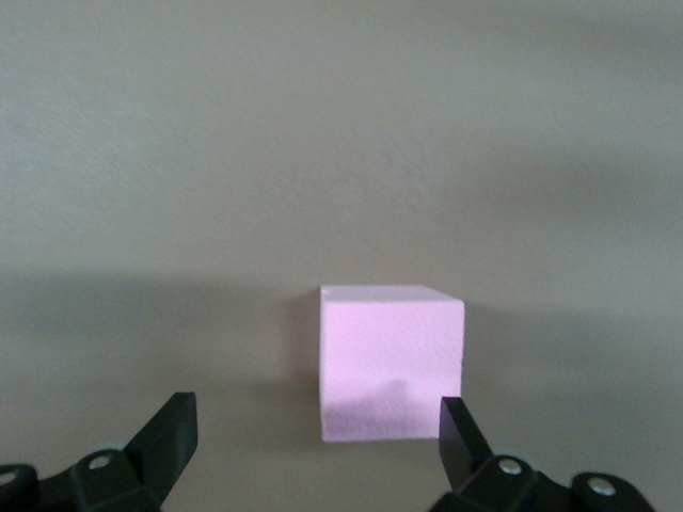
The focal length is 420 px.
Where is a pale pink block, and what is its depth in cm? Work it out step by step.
Pixel: (390, 338)
Edge pixels: (320, 363), (461, 363)
Apparent size = 461 - 320 = 141 px
Physical size ~ 5.9 cm
Distance = focal length * physical size / apparent size = 420 * 5.9 / 141 = 17.6 cm
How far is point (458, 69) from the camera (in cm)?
23.0
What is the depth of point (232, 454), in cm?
22.9
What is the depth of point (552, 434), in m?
0.250
